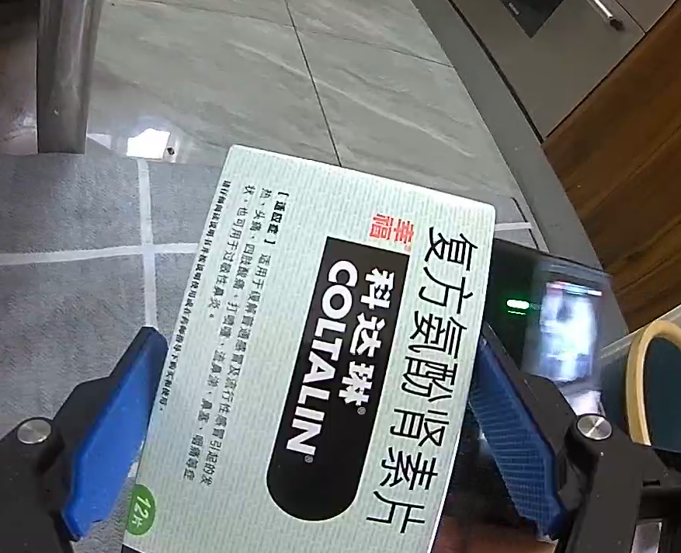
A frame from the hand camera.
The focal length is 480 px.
true distance the spot at pixel (274, 501) to the pill box at (314, 398):
0.024 metres
the pill box at (314, 398) distance to camera:
0.099 metres
range offset the spot at pixel (71, 98) behind the spot at pixel (397, 487):
0.153 metres
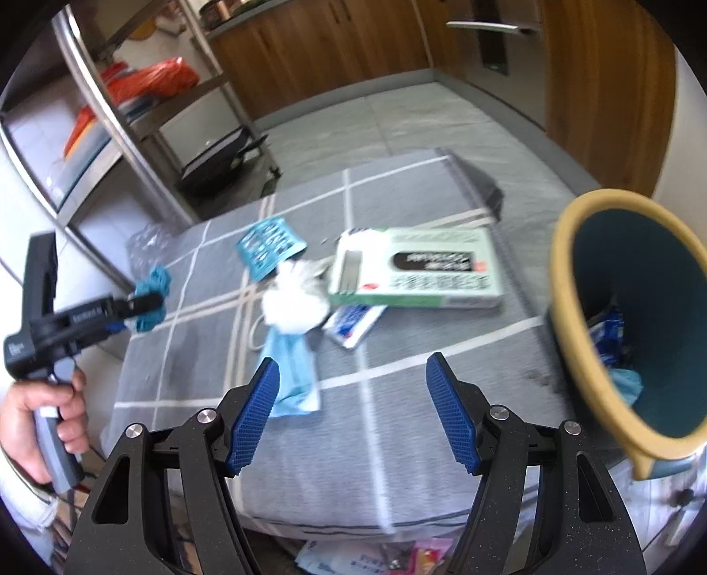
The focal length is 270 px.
true distance the blue face mask at (292, 376) to the green-white box at (416, 274):
0.114 metres
the spot at pixel (317, 109) distance to camera:
1.343 metres
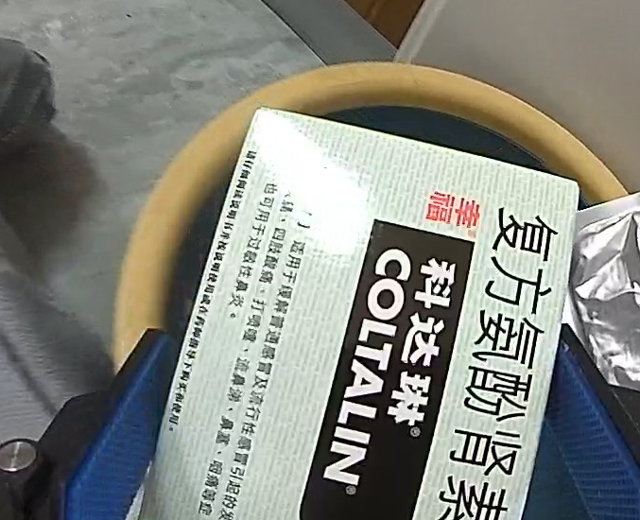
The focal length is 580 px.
true distance the pale green medicine box at (357, 425) to the spot at pixel (311, 160):
0.053 metres
the spot at pixel (514, 205) distance to camera:
0.112 metres
